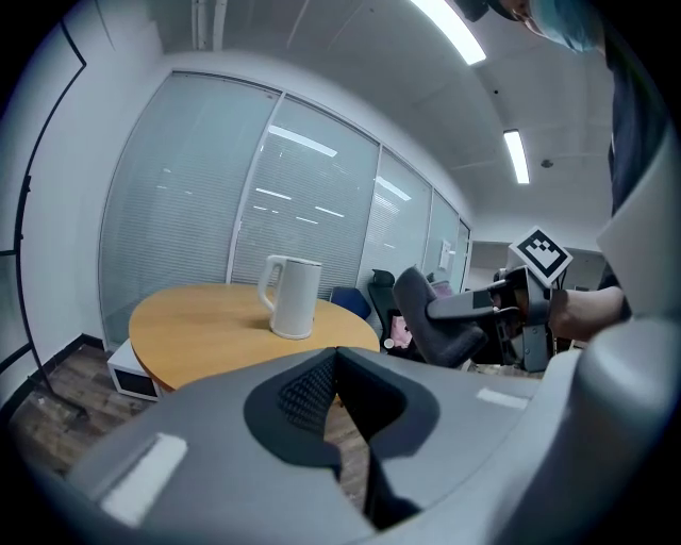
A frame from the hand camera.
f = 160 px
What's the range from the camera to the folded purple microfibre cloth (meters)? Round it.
folded purple microfibre cloth not visible
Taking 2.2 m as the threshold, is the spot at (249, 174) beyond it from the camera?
no
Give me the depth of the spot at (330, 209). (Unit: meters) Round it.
around 1.3 m
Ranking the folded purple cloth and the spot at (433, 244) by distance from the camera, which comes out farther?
not visible
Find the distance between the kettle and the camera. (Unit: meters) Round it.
around 0.5 m
